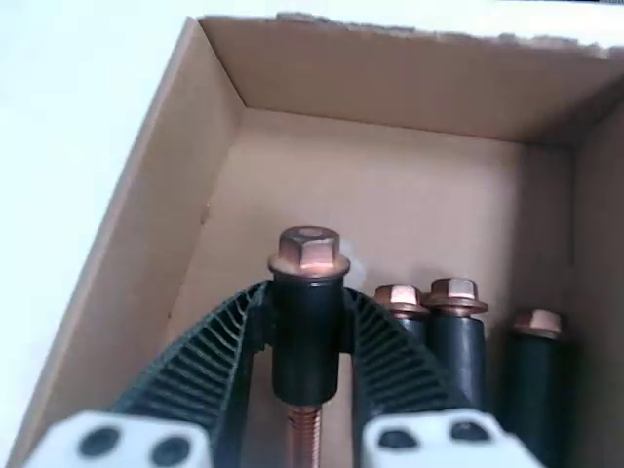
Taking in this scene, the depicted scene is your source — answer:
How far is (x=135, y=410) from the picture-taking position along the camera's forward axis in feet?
0.27

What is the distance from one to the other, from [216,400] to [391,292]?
0.07 m

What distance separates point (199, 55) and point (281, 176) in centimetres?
5.6

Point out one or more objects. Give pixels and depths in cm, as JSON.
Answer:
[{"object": "cardboard box", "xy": [390, 79], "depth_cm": 16.2}, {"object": "sleeved bolt", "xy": [309, 332], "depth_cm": 12.0}]

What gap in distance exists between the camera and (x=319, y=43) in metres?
0.15

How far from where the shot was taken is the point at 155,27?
23.9cm

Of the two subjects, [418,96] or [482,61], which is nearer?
[482,61]

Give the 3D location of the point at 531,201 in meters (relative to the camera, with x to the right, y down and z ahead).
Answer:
(0.080, -0.013, 0.168)

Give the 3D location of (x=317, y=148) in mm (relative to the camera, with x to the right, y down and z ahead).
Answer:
(-2, -37, 191)

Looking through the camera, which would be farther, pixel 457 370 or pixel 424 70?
pixel 424 70

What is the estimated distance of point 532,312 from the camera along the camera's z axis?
0.456ft

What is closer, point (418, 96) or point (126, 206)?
point (126, 206)

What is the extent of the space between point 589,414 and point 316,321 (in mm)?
81

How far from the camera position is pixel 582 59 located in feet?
0.44

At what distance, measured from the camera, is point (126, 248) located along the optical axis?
0.15m

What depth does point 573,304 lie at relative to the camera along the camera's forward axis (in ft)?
0.48

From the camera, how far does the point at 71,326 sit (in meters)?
0.13
